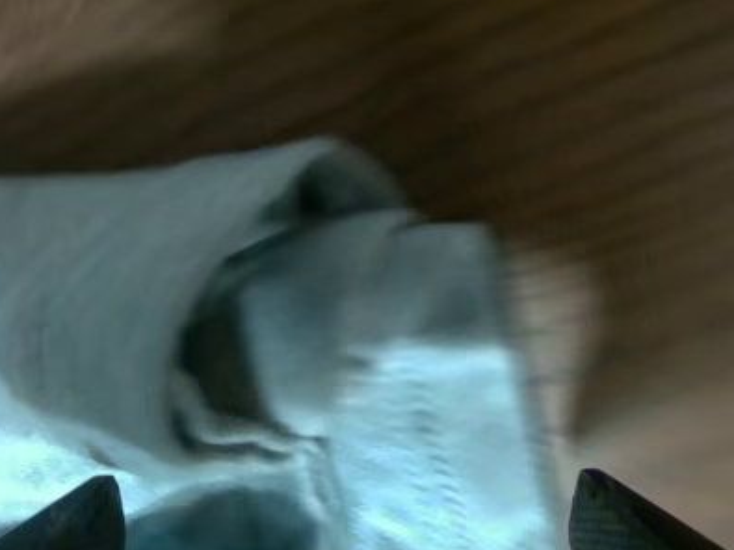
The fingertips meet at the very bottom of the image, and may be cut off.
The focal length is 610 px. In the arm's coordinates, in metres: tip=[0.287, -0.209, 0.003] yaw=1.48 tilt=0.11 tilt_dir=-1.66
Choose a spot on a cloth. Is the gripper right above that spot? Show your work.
Cloth: pixel (205, 329)
Where the gripper would land: (348, 473)
Gap right in the image ~ -0.022 m
Gap up in the image ~ 0.030 m
Image right, in the arm's axes = (cos(yaw), sin(yaw)) = (cos(1.48), sin(1.48)) = (0.091, 0.996)
Image up, in the arm's axes = (-sin(yaw), cos(yaw)) = (-0.996, 0.091)
Move = gap right * image right + gap up * image up = -0.022 * (0.091, 0.996) + 0.030 * (-0.996, 0.091) = (-0.032, -0.019) m
Goal = tip + move = (0.287, -0.209) + (-0.032, -0.019) = (0.255, -0.228) m
Length of the move = sqrt((-0.032)**2 + (-0.019)**2) = 0.037 m
Lined up (within 0.02 m)? 0.037 >= 0.02, so no
